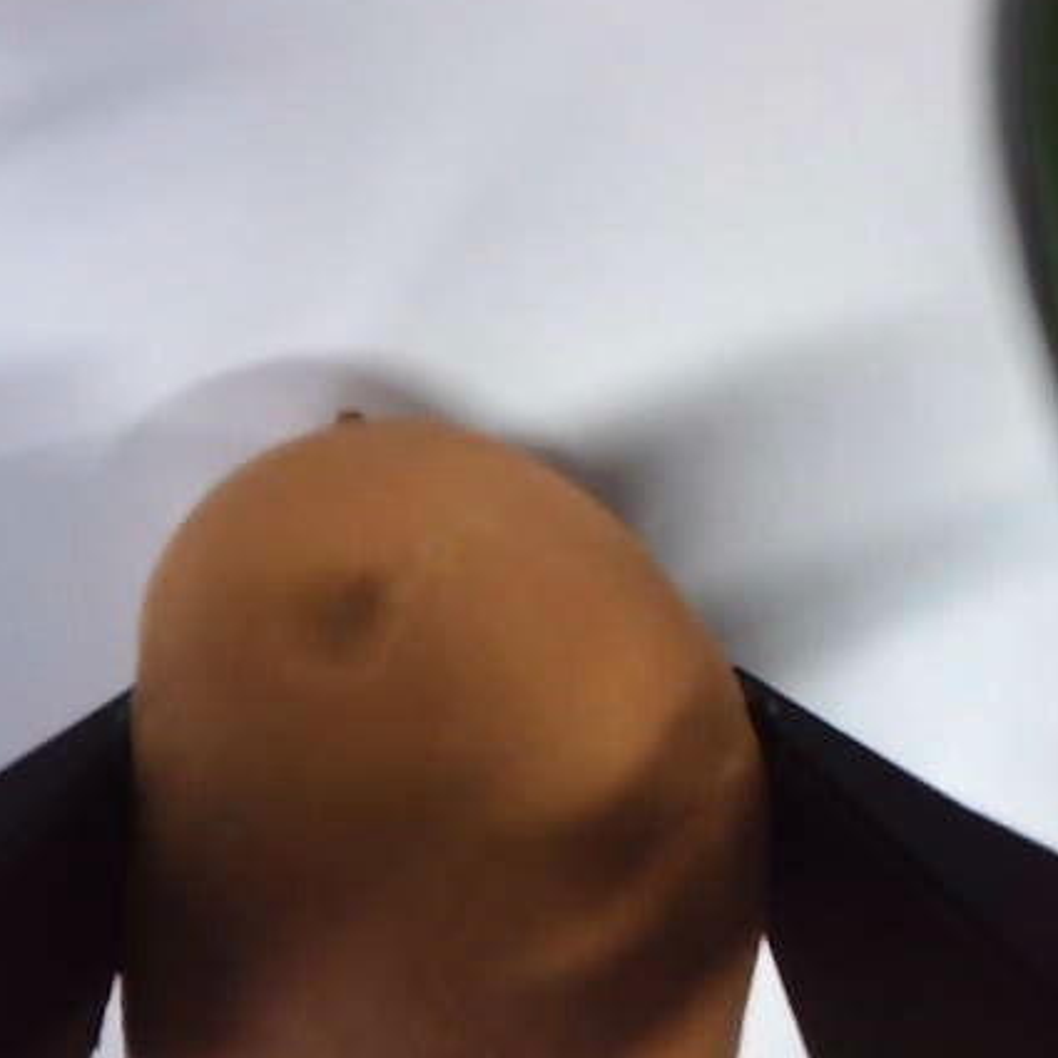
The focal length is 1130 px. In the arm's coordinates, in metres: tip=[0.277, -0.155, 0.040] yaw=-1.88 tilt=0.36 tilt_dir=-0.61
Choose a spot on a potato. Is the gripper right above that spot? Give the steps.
Potato: at (439, 758)
Spot straight below the gripper: (443, 713)
Error right in the picture ≈ -0.005 m
Error up in the picture ≈ 0.006 m, after correcting for the viewing angle (in raw pixels, the point is below the landing spot)
Picture right, in the arm's axes = (cos(yaw), sin(yaw)) = (cos(-1.88), sin(-1.88)) = (-0.304, -0.953)
Picture up, in the arm's axes = (-sin(yaw), cos(yaw)) = (0.953, -0.304)
Move = error right × picture right + error up × picture up = -0.005 × (-0.304, -0.953) + 0.006 × (0.953, -0.304) = (0.007, 0.003) m
Goal = tip + move = (0.277, -0.155) + (0.007, 0.003) = (0.284, -0.152) m
Length of the move = √(0.007² + 0.003²) = 0.008 m
Lined up (within 0.02 m)? 0.008 < 0.02, so yes
